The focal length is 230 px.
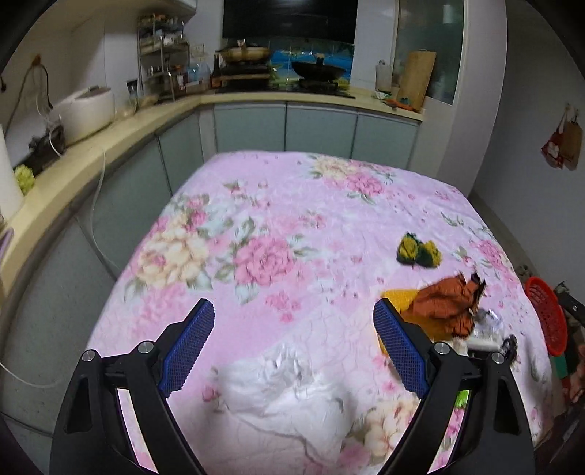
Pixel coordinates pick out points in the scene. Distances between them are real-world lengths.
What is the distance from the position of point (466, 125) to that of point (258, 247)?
1.12 m

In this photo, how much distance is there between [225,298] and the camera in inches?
9.13

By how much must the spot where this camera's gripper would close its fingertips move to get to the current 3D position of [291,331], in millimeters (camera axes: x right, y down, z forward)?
(0, 52, 78)

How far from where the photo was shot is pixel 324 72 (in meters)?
0.95

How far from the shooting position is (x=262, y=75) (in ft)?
2.94

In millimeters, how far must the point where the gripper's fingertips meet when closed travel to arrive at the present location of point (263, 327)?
98

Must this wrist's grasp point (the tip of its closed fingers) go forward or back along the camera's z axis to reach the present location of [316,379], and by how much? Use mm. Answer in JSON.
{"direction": "forward", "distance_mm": 42}

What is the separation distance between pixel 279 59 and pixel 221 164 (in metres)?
1.30

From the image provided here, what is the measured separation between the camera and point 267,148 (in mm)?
1088

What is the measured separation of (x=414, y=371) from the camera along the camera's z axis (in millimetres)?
64

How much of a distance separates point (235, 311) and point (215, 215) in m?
0.17

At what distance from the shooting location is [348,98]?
951 millimetres

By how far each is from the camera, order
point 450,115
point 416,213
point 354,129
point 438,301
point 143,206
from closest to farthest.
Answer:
point 438,301
point 416,213
point 143,206
point 450,115
point 354,129

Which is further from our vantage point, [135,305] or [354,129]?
[354,129]

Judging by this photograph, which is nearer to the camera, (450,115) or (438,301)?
(438,301)

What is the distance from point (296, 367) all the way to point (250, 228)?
194 mm

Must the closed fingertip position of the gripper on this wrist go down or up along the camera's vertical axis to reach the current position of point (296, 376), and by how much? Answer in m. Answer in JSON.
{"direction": "down", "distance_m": 0.084}

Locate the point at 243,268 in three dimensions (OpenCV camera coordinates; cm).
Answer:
(-5.7, 3.0, 26.1)

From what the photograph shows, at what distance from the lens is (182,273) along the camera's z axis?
25.0 centimetres

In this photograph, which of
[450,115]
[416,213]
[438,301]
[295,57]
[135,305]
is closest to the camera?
[438,301]

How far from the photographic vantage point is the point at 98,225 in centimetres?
36.0

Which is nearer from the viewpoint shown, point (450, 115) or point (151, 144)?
point (151, 144)

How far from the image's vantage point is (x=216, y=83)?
3.796ft

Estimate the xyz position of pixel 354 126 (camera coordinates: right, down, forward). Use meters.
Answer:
(0.319, -0.598, 1.015)

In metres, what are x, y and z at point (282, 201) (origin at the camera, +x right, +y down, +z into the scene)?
(-0.016, -0.066, 0.361)

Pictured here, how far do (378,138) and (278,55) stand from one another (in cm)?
89.3

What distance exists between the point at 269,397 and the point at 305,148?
1.13 metres
